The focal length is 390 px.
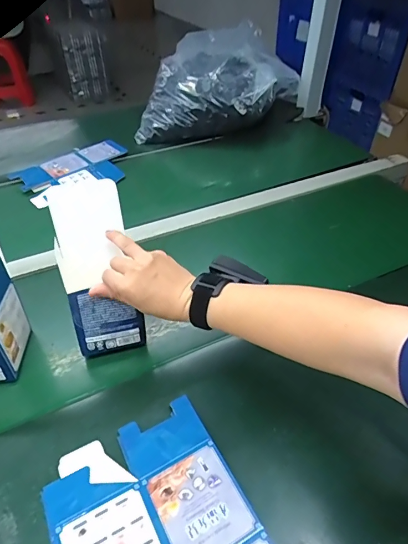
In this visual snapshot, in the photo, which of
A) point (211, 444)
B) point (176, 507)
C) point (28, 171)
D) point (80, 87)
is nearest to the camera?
point (176, 507)

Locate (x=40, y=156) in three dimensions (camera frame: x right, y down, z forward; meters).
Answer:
(-0.362, -0.257, 0.867)

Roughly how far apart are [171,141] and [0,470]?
2.319 feet

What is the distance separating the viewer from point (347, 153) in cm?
87.4

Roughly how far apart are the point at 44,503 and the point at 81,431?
0.07 meters

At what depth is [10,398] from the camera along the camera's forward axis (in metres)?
0.46

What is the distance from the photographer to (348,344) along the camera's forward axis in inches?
12.36

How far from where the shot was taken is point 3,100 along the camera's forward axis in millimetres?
2319

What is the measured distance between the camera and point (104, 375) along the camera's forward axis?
1.612 feet

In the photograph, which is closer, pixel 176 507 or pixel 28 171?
pixel 176 507

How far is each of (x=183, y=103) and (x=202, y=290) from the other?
57.6 centimetres

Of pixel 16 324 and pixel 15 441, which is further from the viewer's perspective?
pixel 16 324

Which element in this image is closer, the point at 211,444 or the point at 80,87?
the point at 211,444

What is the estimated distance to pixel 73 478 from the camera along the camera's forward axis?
1.221ft

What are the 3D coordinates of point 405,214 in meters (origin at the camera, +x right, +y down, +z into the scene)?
(0.343, -0.099, 0.664)

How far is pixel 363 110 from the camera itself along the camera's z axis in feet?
6.49

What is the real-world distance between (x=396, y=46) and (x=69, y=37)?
1.76 meters

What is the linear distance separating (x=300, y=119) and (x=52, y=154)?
2.001ft

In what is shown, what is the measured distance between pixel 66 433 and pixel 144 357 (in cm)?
13.2

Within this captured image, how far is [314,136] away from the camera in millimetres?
976

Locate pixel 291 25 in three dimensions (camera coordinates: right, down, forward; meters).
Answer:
(0.471, -1.323, 2.093)

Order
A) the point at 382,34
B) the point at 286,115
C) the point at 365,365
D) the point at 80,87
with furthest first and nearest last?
1. the point at 80,87
2. the point at 382,34
3. the point at 286,115
4. the point at 365,365

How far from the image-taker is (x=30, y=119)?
236.4cm
